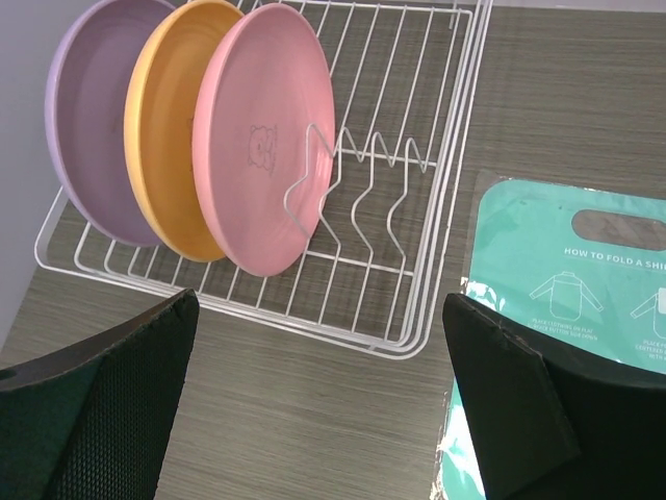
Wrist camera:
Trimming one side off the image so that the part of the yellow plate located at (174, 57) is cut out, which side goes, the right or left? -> left
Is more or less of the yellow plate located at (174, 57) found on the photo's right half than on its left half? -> less
